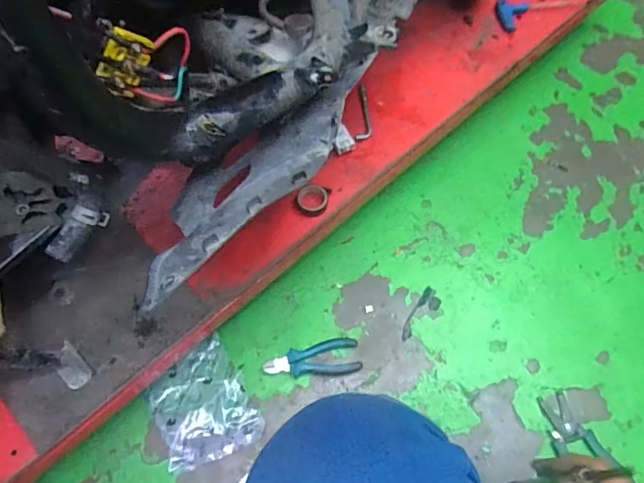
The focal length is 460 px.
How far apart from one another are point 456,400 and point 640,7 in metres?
0.979

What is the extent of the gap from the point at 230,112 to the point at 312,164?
104 mm

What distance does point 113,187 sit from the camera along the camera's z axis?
46.8 centimetres

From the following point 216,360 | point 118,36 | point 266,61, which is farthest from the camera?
point 216,360

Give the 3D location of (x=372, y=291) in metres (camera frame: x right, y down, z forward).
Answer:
(0.087, 0.086, 0.798)

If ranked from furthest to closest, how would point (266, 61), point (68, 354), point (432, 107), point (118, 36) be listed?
point (432, 107), point (68, 354), point (266, 61), point (118, 36)

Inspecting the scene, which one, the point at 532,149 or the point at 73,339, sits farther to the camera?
the point at 532,149

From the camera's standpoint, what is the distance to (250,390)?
0.716 m

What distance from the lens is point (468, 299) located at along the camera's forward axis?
2.600ft

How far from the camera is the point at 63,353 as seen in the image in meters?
0.575

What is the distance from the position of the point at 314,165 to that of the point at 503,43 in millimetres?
572

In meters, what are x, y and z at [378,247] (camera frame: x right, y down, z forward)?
(0.102, 0.012, 0.836)

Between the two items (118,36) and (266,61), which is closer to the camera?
(118,36)

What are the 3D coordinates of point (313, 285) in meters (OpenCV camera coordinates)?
(-0.016, 0.078, 0.805)

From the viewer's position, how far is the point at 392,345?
2.486ft

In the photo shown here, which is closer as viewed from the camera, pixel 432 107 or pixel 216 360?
pixel 216 360

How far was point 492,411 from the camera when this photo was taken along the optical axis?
717mm

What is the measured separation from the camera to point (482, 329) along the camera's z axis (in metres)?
0.775

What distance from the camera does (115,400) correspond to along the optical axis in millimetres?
589

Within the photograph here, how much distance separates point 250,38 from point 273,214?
262mm

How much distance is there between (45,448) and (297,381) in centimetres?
34.9

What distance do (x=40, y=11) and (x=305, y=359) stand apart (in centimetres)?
59.6

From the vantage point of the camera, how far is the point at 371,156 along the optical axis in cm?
73.1
